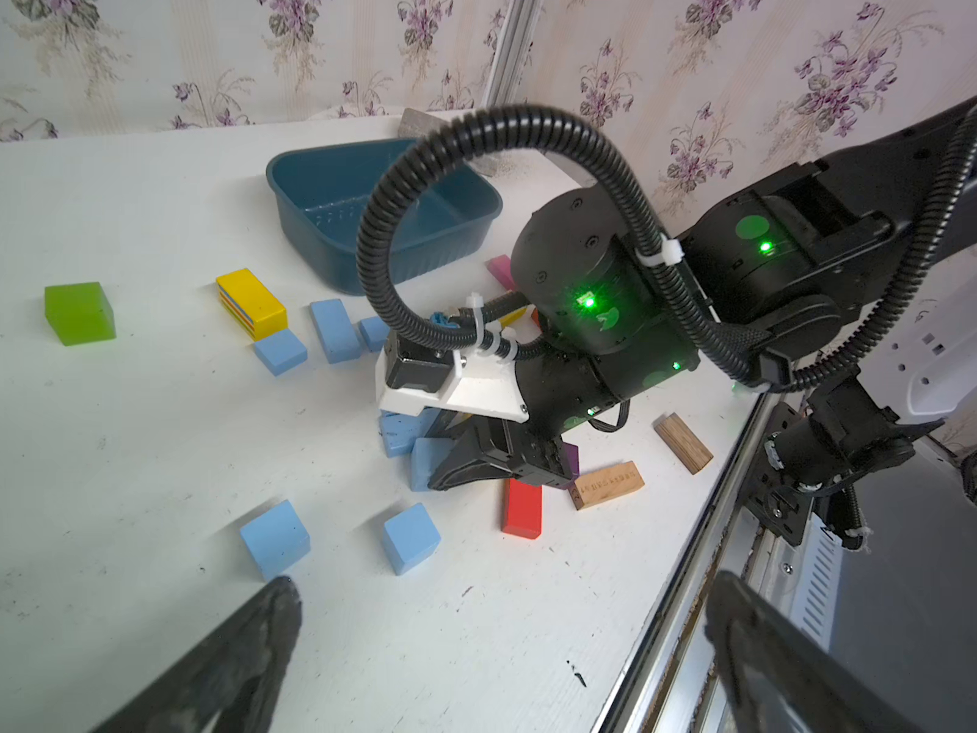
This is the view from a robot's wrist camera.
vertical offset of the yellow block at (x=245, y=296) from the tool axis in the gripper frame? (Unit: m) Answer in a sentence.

The up/down offset of the yellow block at (x=245, y=296) from the tool axis, in the tool frame, is 0.025 metres down.

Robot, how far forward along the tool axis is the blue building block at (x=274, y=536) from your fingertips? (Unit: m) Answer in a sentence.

The forward distance from the fingertips along the gripper's pointing direction to the blue building block at (x=274, y=536) is 0.120 metres.

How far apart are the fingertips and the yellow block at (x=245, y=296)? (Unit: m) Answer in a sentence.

The gap between the jaw tips and the yellow block at (x=245, y=296) is about 0.354 metres.

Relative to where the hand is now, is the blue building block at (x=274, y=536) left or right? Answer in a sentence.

With the gripper as reference, the blue building block at (x=274, y=536) sits to the left.

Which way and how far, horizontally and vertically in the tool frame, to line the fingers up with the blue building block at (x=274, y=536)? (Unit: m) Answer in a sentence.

The alignment correction needed for the blue building block at (x=274, y=536) in gripper coordinates is 0.144 metres left and 0.119 metres down.

